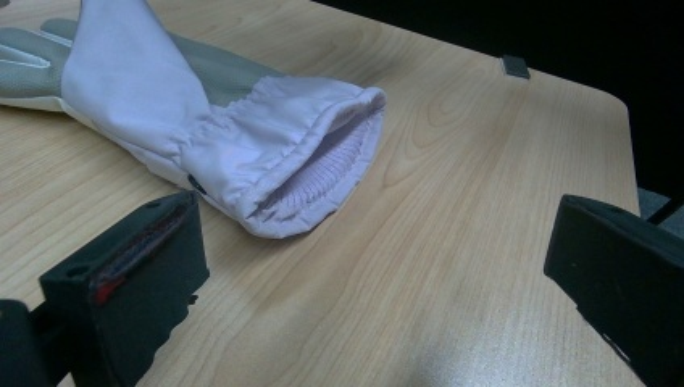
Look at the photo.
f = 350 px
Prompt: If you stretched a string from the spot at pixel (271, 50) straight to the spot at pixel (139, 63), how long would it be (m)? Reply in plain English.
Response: Best guess: 0.147 meters.

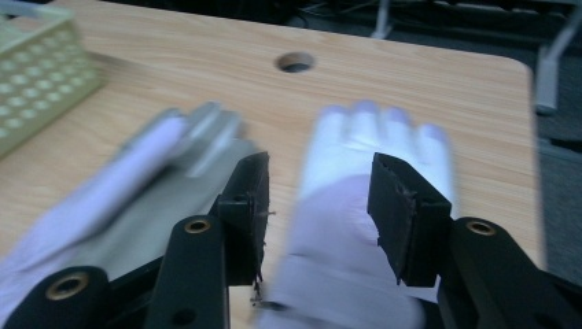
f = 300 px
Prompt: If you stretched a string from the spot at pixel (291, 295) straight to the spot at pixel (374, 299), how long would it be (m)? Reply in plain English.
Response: Best guess: 0.040 meters.

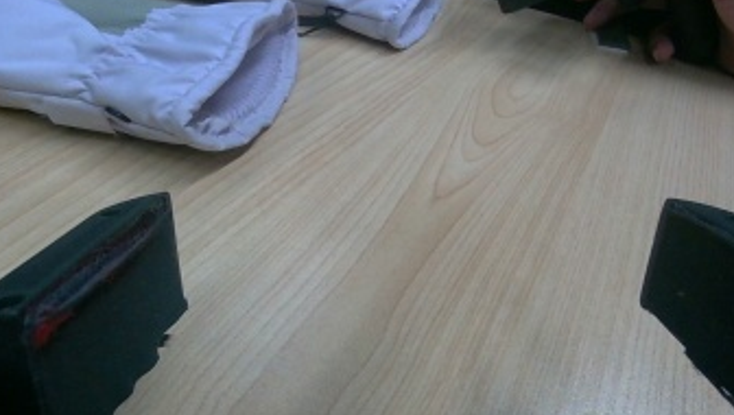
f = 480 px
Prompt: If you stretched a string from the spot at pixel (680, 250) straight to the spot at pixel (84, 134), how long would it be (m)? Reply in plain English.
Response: Best guess: 0.217 meters.

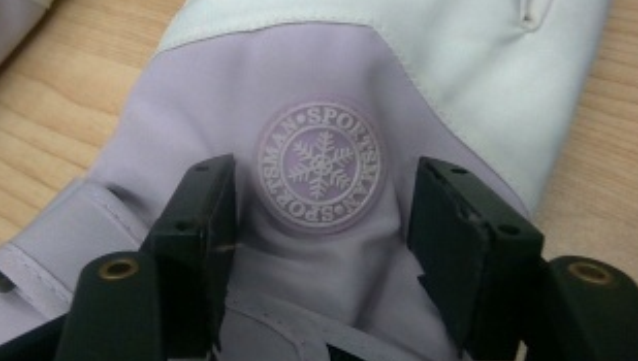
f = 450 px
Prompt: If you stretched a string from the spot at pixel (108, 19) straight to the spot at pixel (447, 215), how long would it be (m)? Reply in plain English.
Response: Best guess: 0.141 meters.

